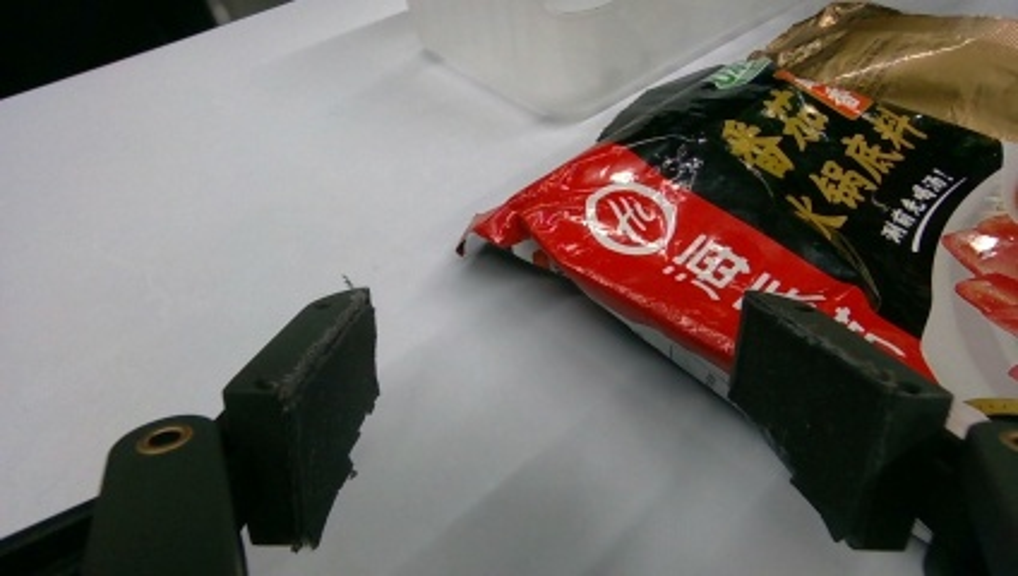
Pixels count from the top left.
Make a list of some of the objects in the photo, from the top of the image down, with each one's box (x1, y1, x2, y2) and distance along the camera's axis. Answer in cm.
1. translucent plastic container: [408, 0, 821, 120], 22.1 cm
2. red hotpot seasoning packet: [463, 60, 1018, 396], 15.6 cm

